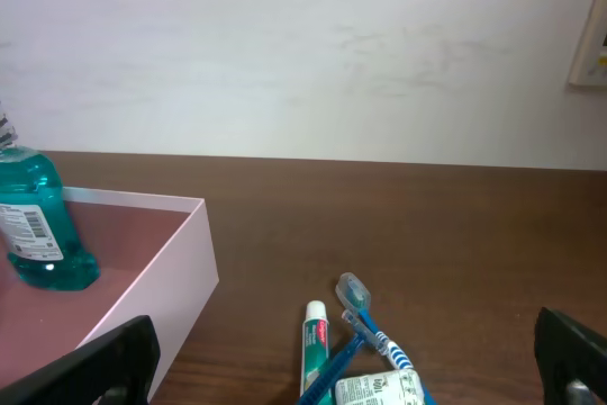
forward reach from the gripper tips to the box near (144, 231)	22.0 cm.
the teal bottle near (18, 186) approach depth from fingertips	18.4 cm.
the box near (144, 231) lateral displacement relative to the gripper	17.4 cm left.
in-plane offset from the gripper axis to the toothpaste near (316, 348)	1.2 cm left; 13.7 cm down.
the blue toothbrush near (353, 294) left/right of gripper	Right.
